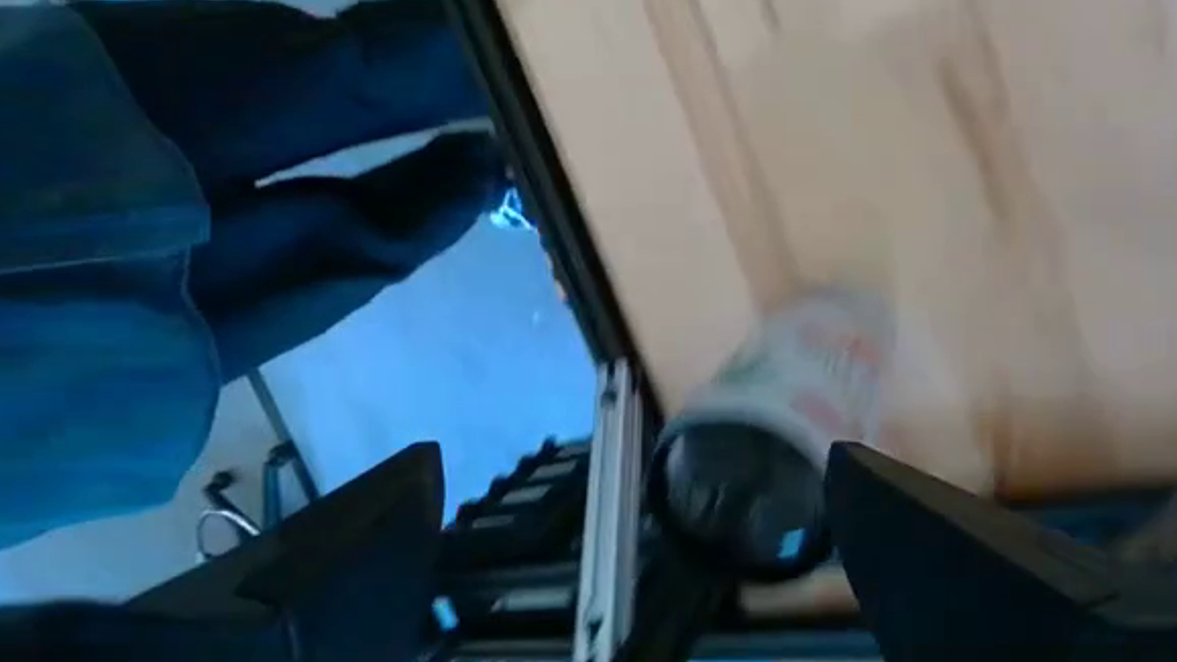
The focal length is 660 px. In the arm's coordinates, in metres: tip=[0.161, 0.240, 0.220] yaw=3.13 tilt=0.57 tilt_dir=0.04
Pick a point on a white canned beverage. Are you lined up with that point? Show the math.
White canned beverage: pixel (780, 430)
Going straight down, the gripper lands at: (889, 239)
Gap right in the image ≈ 0.003 m
Gap up in the image ≈ -0.022 m
Image right, in the arm's axes = (cos(yaw), sin(yaw)) = (cos(3.13), sin(3.13)) = (-1.000, 0.012)
Image up, in the arm's axes = (-sin(yaw), cos(yaw)) = (-0.012, -1.000)
Move = gap right × image right + gap up × image up = 0.003 × (-1.000, 0.012) + (-0.022) × (-0.012, -1.000) = (-0.003, 0.022) m
New position = tip + move = (0.161, 0.240) + (-0.003, 0.022) = (0.158, 0.262) m
Distance to move = √((-0.003)² + 0.022²) = 0.022 m
Lined up (within 0.02 m)? 0.022 ≥ 0.02, so no
